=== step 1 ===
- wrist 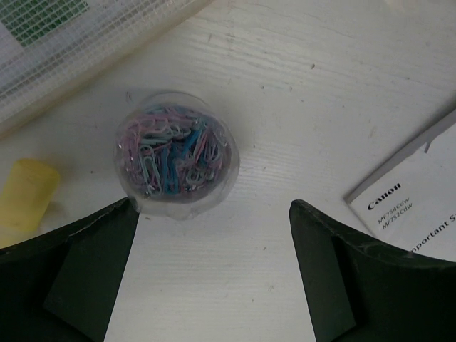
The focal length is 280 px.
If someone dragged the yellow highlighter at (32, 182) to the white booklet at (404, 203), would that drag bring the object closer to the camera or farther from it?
farther
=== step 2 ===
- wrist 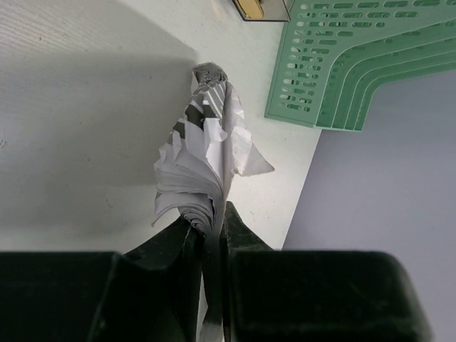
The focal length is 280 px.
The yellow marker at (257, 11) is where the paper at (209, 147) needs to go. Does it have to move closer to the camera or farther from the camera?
farther
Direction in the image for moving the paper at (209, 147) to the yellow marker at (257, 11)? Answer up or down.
up
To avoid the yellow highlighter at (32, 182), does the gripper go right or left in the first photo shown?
right
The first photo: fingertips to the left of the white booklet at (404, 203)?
yes
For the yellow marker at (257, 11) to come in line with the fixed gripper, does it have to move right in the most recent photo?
no
